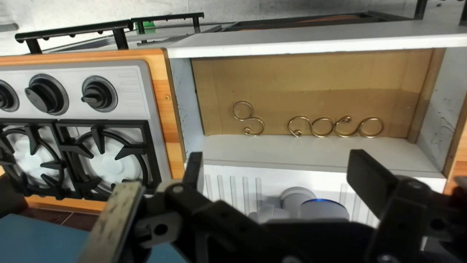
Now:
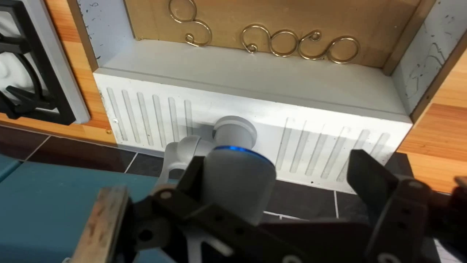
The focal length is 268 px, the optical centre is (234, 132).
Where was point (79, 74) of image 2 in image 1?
[173, 165]
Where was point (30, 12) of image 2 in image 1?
[148, 128]
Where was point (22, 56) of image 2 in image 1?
[140, 156]
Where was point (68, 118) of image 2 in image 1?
hidden
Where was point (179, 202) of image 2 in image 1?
on the gripper
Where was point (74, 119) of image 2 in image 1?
hidden
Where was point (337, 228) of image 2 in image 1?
on the gripper
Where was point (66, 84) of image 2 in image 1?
[163, 174]
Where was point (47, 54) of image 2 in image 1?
[154, 154]
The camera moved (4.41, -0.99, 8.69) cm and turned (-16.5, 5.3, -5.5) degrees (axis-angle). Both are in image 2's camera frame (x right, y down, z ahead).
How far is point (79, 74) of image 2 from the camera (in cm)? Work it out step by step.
Same point in image 1: (173, 165)
Lens distortion: small
Without the rotation = (173, 165) rotated by (16.5, -5.3, 5.5) degrees = (146, 80)
Disparity in x = 146 - 79 = 67 px
Pixels from centre = 146 - 234 = -88 px
Depth = (focal length * move right - pixels from centre * move ahead) / disparity = (268 * 4.41 - (-88) * 8.69) / 67 = (1181.88 - (-764.72)) / 67 = 1946.6 / 67 = 29.1 cm
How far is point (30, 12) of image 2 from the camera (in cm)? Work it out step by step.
Same point in image 1: (148, 128)
Lens distortion: small
Without the rotation = (148, 128) rotated by (16.5, -5.3, 5.5) degrees = (119, 36)
Disparity in x = 119 - 30 = 89 px
Pixels from centre = 119 - 234 = -115 px
Depth = (focal length * move right - pixels from centre * move ahead) / disparity = (268 * 4.41 - (-115) * 8.69) / 89 = (1181.88 - (-999.35)) / 89 = 2181.23 / 89 = 24.5 cm
